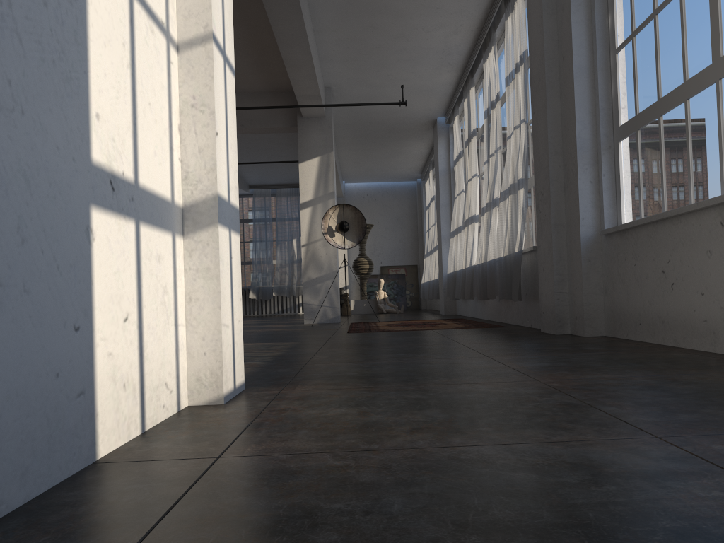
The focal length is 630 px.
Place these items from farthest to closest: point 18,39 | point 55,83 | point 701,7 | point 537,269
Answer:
point 537,269
point 701,7
point 55,83
point 18,39

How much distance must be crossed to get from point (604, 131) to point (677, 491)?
4.47 metres

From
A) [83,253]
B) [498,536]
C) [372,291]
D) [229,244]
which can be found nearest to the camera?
[498,536]

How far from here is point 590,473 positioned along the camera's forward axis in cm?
129

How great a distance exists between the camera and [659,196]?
4391mm

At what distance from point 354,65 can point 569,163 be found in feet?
17.2

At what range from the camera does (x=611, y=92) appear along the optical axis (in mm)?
5122

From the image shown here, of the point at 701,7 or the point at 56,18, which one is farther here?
the point at 701,7

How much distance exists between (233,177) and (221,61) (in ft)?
1.53

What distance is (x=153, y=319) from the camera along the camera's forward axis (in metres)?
2.01

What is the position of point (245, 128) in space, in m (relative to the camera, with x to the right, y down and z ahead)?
(-2.44, -2.67, 10.65)

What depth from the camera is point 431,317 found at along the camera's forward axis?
11186 mm

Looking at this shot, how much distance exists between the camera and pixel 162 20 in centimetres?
222

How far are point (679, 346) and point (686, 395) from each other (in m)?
1.95

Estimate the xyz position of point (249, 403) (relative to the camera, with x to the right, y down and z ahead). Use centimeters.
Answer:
(-52, 45, 236)

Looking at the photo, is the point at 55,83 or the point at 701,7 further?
the point at 701,7

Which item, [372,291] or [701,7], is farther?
[372,291]

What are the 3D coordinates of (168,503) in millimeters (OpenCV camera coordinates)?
(-422, 418, 1202)

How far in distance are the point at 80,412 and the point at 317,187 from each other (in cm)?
924

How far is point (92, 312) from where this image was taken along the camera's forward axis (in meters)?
1.57

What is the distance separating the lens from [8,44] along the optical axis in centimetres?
124

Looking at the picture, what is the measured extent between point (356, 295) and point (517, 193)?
12.8 meters

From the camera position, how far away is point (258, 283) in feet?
61.7
